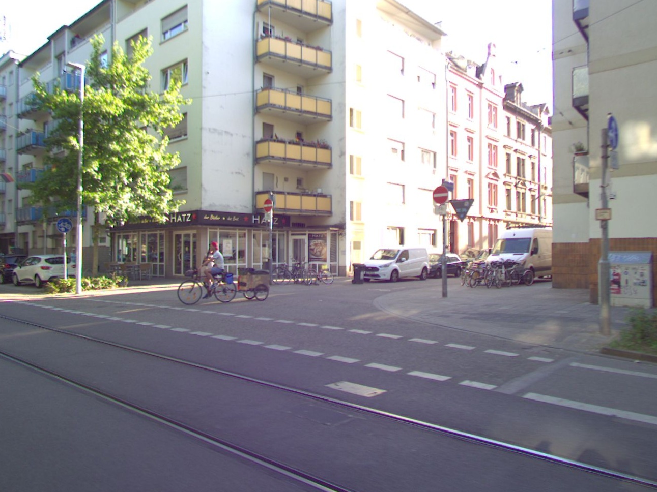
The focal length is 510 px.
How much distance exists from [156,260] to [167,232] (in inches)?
133

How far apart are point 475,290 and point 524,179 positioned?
34688mm

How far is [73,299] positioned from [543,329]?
49.0ft

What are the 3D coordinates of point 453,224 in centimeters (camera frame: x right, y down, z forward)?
(960, -159, 3890)

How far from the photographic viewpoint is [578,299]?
44.2 feet

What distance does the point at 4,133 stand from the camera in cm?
4568

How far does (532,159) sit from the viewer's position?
50555 mm

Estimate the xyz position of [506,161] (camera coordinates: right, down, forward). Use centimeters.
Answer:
(1636, -758, 4646)

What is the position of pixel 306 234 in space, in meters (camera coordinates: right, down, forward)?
(-1.25, -0.68, 29.04)

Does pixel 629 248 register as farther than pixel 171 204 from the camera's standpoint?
No

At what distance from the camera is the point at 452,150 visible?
38.9m

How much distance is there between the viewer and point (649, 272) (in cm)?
1206

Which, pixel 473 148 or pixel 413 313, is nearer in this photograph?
pixel 413 313

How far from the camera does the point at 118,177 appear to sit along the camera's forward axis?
20.6m

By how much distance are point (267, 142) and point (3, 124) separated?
3200cm

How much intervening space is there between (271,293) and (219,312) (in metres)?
3.47

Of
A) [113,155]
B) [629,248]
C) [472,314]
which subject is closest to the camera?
[472,314]

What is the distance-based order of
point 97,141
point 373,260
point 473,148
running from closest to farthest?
point 97,141, point 373,260, point 473,148

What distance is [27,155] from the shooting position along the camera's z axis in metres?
40.3

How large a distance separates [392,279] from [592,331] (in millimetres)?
15671

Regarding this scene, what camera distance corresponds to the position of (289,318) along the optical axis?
10921 millimetres

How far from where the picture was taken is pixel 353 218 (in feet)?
99.8

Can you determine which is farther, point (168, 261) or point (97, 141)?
point (168, 261)
